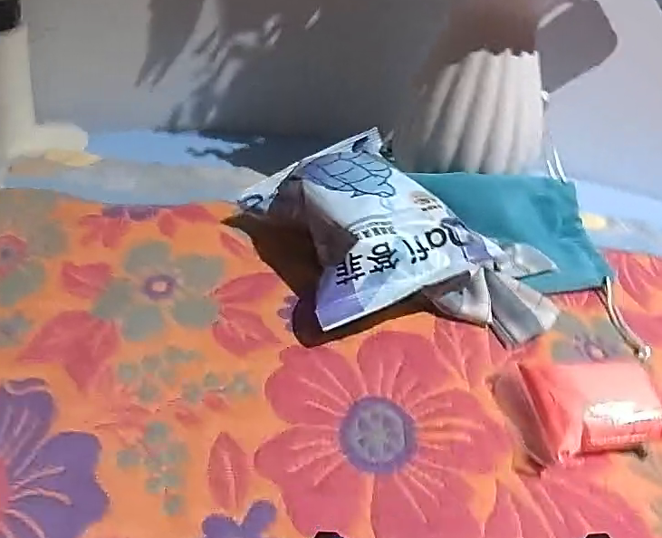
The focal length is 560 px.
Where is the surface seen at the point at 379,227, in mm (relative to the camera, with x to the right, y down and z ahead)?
(21, -18, 246)

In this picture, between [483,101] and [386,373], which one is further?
[483,101]

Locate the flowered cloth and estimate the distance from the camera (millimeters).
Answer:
(11,451), 184 millimeters

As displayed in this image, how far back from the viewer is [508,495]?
0.182 metres

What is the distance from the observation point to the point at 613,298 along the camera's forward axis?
0.297m

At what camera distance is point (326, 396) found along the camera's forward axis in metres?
0.219

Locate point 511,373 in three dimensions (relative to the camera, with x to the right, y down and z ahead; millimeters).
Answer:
(81, 46, 238)

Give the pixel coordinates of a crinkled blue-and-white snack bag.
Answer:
(373, 243)

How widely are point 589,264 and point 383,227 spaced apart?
136 mm

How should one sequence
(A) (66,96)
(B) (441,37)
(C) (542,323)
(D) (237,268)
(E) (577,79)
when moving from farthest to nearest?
(A) (66,96) > (E) (577,79) > (B) (441,37) > (D) (237,268) > (C) (542,323)

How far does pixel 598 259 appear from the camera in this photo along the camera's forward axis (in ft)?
0.993

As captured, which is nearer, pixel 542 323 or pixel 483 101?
pixel 542 323

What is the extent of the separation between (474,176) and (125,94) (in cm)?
32.4

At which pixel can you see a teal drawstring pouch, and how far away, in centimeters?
[518,218], 32.0 centimeters

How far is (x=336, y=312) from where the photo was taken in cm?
23.5

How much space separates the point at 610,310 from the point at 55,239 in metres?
0.324

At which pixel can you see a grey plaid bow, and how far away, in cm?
(496,302), 26.3 cm

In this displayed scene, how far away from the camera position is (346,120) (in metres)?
0.468

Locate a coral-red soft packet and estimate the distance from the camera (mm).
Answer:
(587, 409), 193 mm

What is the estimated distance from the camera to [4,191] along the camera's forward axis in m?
0.331

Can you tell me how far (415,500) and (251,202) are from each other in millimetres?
187

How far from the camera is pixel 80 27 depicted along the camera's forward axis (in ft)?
1.397
